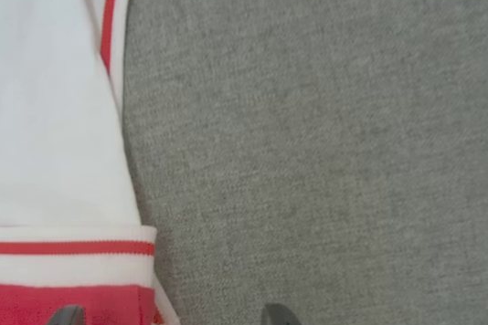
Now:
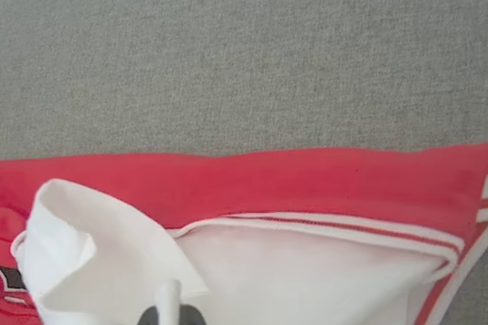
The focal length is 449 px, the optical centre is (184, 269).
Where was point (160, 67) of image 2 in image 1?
out of view
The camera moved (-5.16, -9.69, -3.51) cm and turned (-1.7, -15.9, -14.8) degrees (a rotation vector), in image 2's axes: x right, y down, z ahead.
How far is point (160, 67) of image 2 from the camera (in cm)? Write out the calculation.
Same point in image 1: out of view, so can't triangulate
Estimated depth ≈ 24.6 cm
